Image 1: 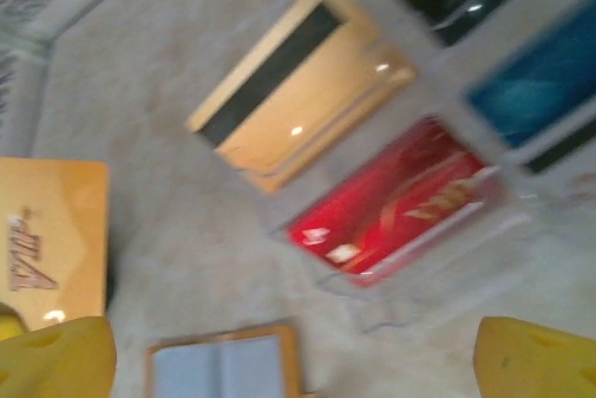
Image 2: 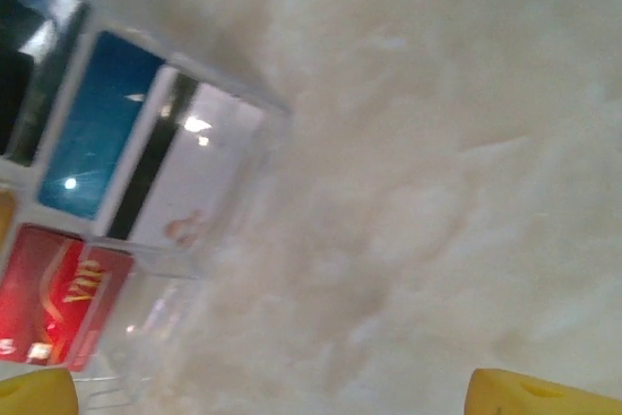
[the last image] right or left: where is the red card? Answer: left
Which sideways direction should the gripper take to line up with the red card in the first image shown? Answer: right
